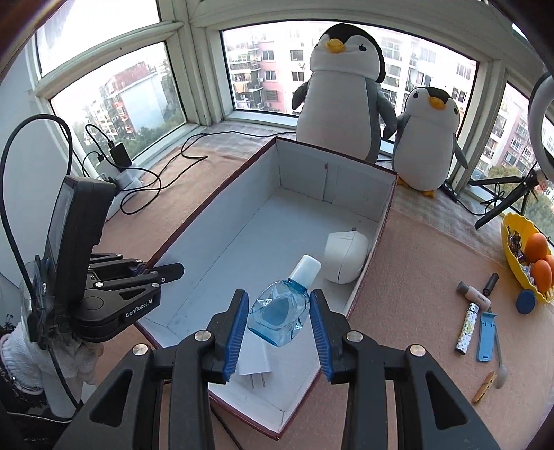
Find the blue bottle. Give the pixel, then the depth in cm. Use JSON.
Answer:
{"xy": [282, 311], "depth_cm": 11.6}

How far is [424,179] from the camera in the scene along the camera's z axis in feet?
1.071

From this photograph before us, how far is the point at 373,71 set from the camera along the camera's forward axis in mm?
249

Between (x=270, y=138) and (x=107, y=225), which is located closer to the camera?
(x=107, y=225)

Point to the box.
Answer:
(376, 221)

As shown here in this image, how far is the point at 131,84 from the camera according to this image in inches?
13.71

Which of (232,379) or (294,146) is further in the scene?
(294,146)

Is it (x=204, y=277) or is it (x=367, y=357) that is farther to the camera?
(x=204, y=277)

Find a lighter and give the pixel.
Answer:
(465,329)

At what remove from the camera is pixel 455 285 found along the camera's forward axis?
24.2cm

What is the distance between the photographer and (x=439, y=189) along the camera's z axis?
0.365 meters

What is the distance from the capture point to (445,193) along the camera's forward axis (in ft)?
1.169

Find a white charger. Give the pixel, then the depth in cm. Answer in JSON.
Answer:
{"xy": [253, 359], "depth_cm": 19.9}

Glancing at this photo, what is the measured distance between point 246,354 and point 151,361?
0.161 metres

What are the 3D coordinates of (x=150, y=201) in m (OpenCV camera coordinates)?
(-0.272, -0.083, 0.391)

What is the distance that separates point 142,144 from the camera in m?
0.480

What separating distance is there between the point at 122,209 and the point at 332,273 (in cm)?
41.4

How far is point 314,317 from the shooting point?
10.3 centimetres

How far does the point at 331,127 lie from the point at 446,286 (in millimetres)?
334

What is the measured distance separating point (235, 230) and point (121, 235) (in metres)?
0.254

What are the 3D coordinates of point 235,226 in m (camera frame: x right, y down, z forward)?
(-0.062, -0.021, 0.305)
